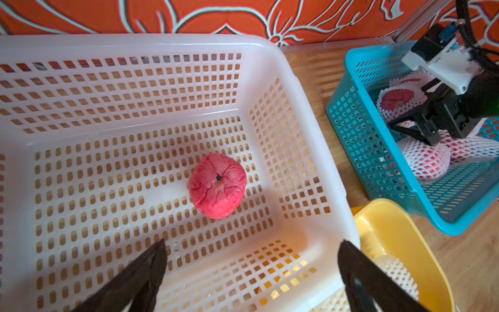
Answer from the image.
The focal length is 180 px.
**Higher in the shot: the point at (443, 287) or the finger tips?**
The finger tips.

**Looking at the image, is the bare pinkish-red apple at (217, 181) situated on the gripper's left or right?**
Left.

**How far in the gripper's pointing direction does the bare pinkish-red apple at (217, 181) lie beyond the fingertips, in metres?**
0.089 metres.

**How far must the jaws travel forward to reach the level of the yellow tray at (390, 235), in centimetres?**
12.4 centimetres.

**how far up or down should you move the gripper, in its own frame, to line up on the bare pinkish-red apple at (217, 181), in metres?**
Down: 0.022 metres.

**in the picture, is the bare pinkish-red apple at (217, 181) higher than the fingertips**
Yes.

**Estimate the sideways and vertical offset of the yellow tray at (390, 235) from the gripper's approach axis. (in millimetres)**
Right: 215 millimetres, down: 145 millimetres.

